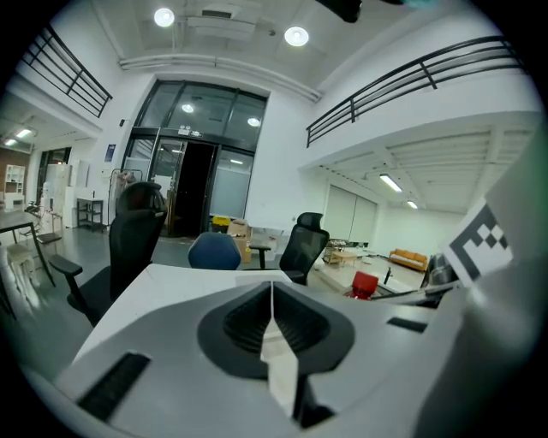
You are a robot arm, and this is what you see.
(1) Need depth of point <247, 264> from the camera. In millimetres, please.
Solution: The z-distance from the camera to point <247, 264> is 2349 mm.
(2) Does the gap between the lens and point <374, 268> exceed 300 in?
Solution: no
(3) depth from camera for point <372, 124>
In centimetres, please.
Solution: Point <372, 124> sits 137 cm from the camera.
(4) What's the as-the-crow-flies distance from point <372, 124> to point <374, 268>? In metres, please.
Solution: Taking depth into account, point <372, 124> and point <374, 268> are 4.22 m apart.
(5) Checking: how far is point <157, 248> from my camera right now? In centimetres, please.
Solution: In this image, the depth of point <157, 248> is roughly 205 cm.
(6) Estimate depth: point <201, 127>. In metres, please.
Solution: The z-distance from the camera to point <201, 127> is 2.63 m.
